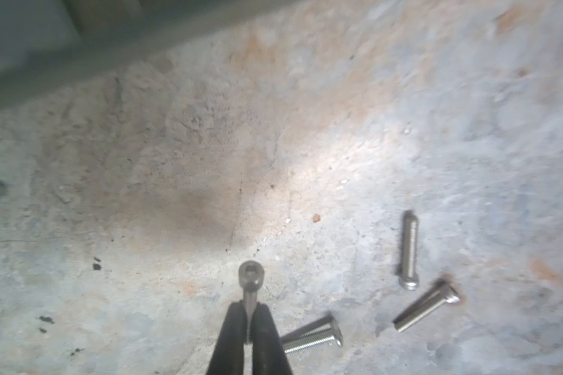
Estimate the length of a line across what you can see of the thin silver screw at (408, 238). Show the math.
Real size ≈ 3.6 cm
Edges: (408, 210), (408, 290)
Apparent size = 290 - 210 = 80 px
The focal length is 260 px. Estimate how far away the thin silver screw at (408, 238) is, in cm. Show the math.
Depth = focal length × real size / apparent size = 260 × 3.6 / 80 = 11.7 cm
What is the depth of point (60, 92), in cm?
8.5
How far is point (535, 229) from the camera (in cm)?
11.6
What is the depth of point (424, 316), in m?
0.139
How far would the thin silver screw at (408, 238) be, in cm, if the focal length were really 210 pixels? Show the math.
Depth = focal length × real size / apparent size = 210 × 3.6 / 80 = 9.4 cm
